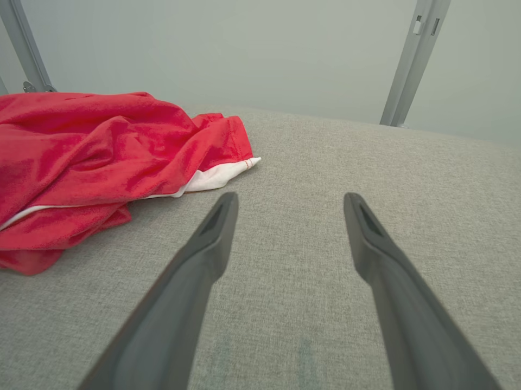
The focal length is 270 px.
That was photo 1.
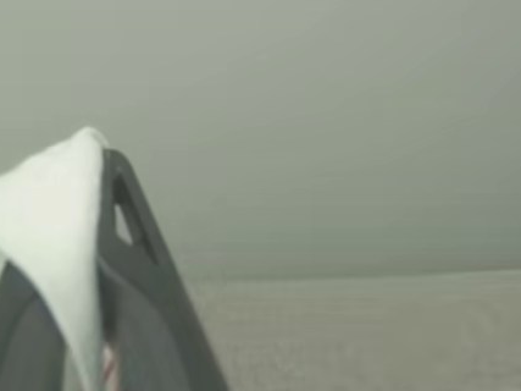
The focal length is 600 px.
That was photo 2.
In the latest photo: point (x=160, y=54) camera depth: 56.1 centimeters.
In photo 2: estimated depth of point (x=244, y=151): 62.5 centimeters.
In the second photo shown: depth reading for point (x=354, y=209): 67.0 centimeters.
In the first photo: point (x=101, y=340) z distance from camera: 16.5 centimeters.
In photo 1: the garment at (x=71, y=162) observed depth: 18.8 centimeters.
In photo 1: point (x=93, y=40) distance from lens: 69.9 centimeters.
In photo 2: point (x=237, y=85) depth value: 58.2 centimeters.
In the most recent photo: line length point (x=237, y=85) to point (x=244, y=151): 7.5 centimeters.
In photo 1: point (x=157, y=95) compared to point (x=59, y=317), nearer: Point (x=59, y=317).
